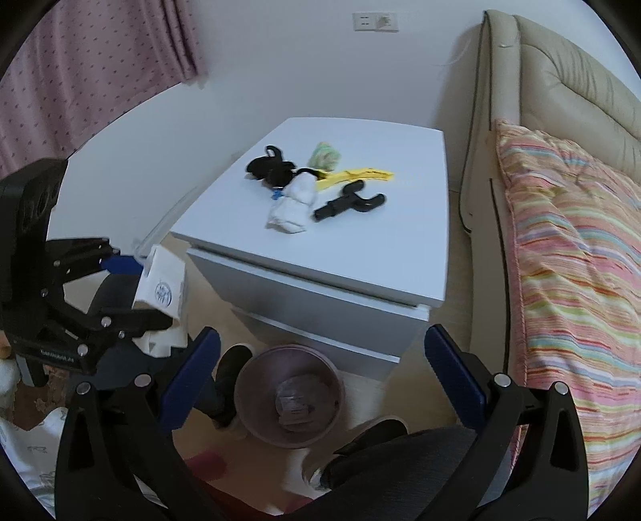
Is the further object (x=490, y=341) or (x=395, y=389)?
(x=395, y=389)

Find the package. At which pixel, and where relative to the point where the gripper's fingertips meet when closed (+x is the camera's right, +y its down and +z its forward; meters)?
[162, 289], offset (-0.111, -0.016, 0.016)

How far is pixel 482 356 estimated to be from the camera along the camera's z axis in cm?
39.5

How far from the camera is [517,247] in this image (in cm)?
34.7

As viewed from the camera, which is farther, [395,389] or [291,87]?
[291,87]

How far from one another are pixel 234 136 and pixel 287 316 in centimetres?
127.8

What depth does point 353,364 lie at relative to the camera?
475 millimetres

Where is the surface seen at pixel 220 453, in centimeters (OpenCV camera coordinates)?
(-27.3, 52.6, 47.6)

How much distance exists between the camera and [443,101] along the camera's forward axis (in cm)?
73.6

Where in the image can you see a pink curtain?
[80,72]

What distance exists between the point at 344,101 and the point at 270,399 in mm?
1115

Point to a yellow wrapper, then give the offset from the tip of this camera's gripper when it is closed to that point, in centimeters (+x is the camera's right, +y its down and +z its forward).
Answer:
[357,176], offset (4.6, -14.5, 17.9)

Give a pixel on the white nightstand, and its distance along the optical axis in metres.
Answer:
[341, 257], 0.238 metres

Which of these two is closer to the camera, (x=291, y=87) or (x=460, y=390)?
(x=460, y=390)

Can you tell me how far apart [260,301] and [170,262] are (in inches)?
8.22

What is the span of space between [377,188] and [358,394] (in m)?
0.51

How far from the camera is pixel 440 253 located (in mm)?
226

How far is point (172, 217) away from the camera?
1.12 m

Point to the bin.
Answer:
(289, 397)

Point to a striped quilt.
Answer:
(573, 281)

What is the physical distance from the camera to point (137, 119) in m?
0.74

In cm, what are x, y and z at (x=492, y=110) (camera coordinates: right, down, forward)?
(50.0, -43.6, 49.0)

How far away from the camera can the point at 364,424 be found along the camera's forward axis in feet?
1.69
